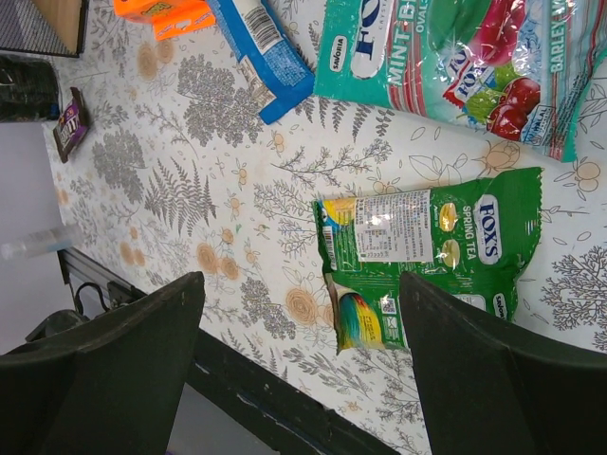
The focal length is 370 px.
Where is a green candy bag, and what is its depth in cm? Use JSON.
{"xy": [469, 236], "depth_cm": 23.2}
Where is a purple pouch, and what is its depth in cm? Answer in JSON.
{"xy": [70, 130], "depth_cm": 56.1}
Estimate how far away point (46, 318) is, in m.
0.542
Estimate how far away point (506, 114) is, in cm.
20.1
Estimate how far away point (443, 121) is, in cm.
23.3
